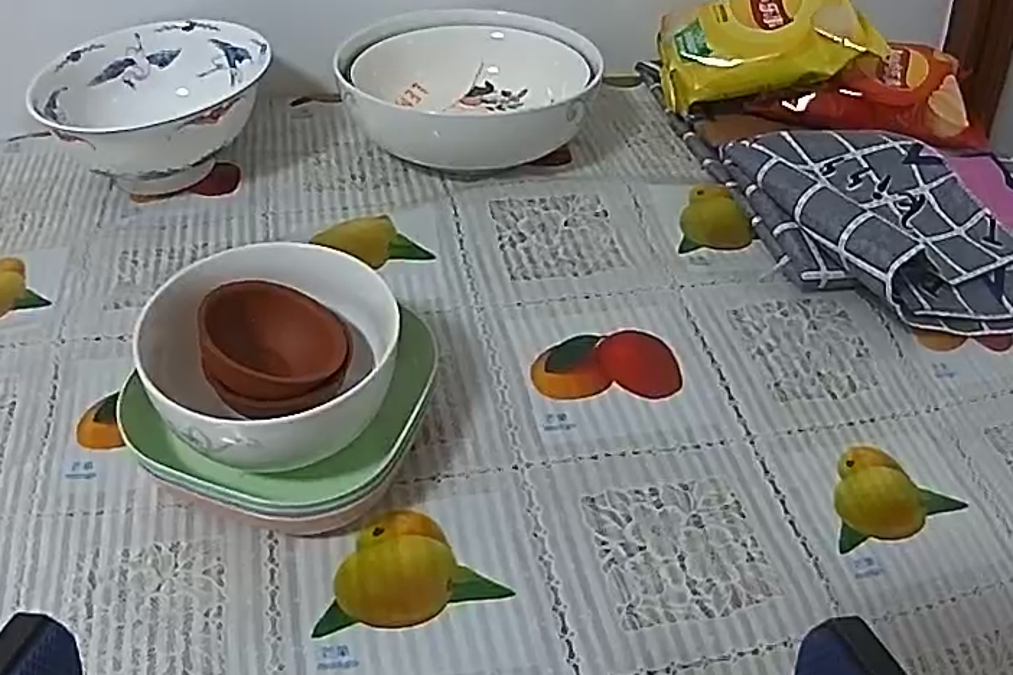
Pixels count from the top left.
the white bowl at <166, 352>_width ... 12.0 centimeters
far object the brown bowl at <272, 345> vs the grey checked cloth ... The grey checked cloth
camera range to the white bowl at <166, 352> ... 39.3 centimeters
